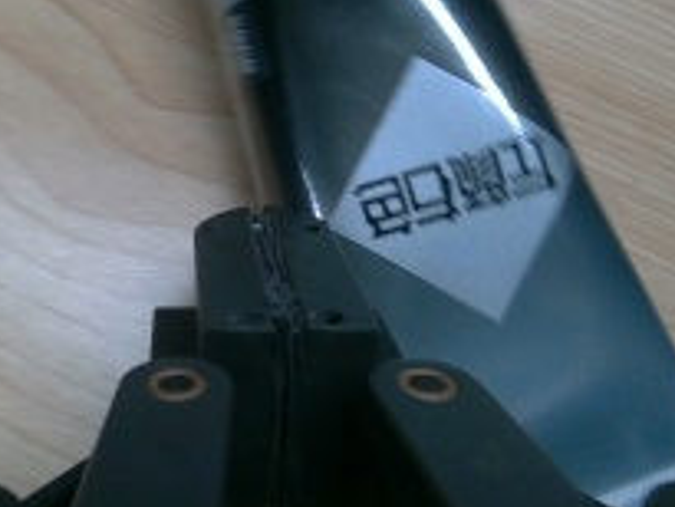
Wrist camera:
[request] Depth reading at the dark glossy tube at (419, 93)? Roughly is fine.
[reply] Close to 4 inches.
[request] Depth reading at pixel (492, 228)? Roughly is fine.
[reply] Close to 4 inches.
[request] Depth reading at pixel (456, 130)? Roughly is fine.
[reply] Close to 5 inches.
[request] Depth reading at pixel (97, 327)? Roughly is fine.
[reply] Close to 4 inches.
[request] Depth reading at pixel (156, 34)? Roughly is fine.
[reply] Close to 5 inches.
